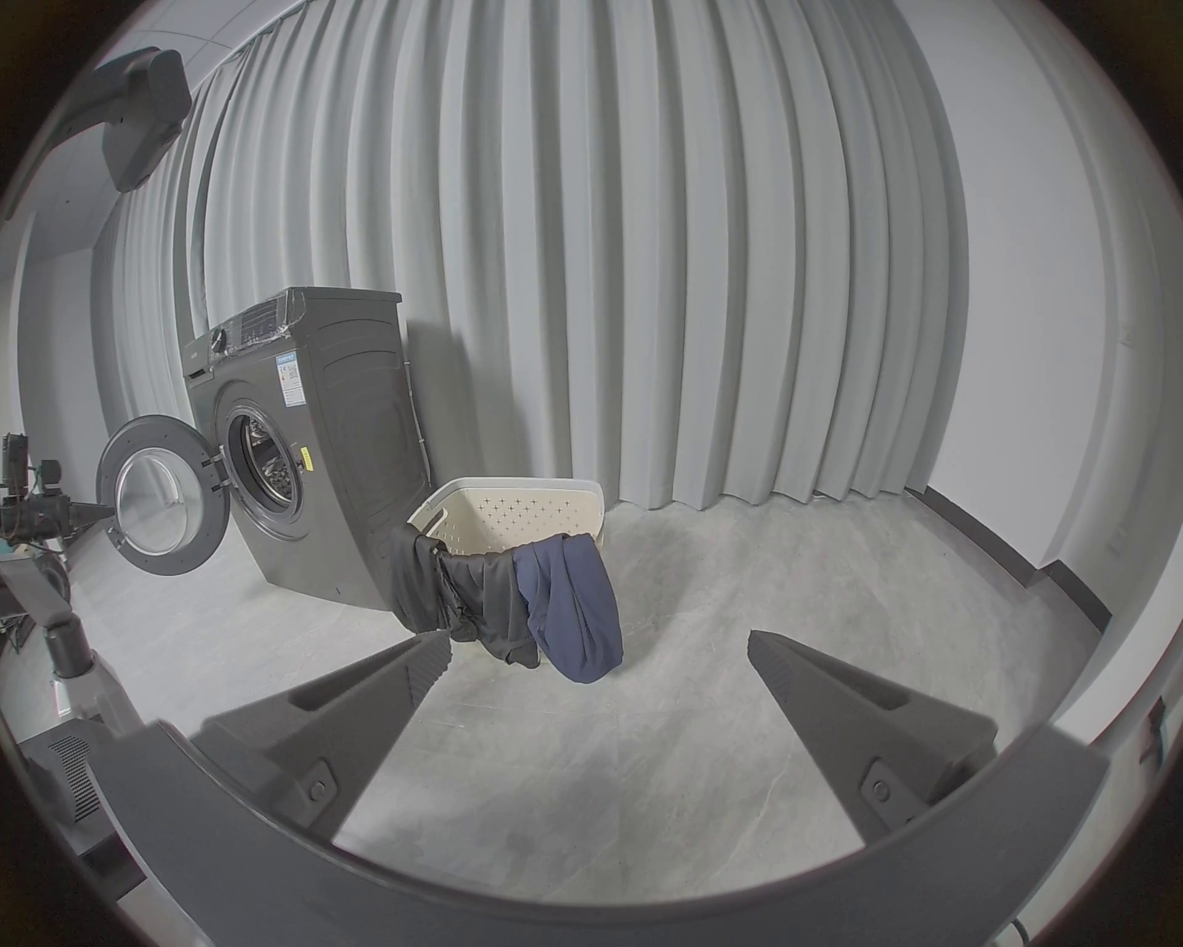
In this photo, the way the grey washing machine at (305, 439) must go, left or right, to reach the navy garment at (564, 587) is right.
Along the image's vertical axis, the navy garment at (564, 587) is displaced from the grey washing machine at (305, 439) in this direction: down.
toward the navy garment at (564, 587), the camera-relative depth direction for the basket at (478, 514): closer
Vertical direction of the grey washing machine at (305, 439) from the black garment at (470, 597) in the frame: up
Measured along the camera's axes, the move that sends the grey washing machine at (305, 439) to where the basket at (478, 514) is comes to 32.7 cm to the right, 17.6 cm down and 23.5 cm forward.
